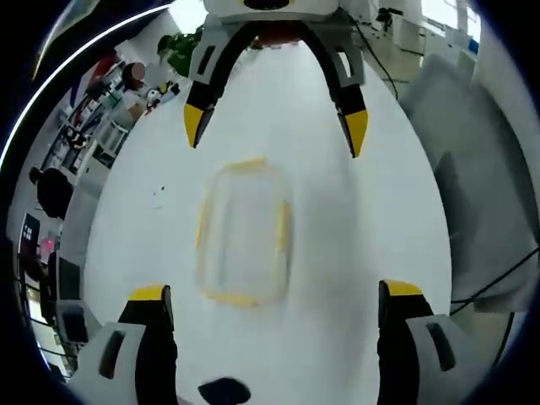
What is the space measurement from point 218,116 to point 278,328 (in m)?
0.509

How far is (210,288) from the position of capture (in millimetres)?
260

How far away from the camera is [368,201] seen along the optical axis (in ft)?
0.817

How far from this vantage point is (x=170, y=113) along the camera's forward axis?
0.584 m

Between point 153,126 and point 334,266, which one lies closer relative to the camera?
point 334,266

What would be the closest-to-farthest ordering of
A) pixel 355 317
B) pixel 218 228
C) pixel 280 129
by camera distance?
pixel 355 317
pixel 218 228
pixel 280 129

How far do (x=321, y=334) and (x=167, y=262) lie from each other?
0.309 m

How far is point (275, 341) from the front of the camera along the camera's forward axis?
0.203 meters

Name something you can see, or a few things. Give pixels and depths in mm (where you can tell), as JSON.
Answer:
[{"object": "clear plastic food container", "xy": [243, 232]}, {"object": "white table", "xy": [354, 236], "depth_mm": 235}, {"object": "grey chair", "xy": [472, 169]}, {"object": "plant", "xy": [181, 51]}]

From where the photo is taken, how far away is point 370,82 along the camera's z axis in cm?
35.8

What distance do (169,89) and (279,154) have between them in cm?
82.2

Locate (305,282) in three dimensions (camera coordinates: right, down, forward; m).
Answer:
(0.042, 0.109, 0.230)

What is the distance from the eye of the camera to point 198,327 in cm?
23.5

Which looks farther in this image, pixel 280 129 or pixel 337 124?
pixel 280 129

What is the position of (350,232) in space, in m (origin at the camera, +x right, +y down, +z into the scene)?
(0.109, 0.042, 0.239)

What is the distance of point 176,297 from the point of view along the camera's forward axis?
10.53 inches

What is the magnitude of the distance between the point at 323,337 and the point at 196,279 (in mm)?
227

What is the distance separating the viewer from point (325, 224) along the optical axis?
0.255 metres
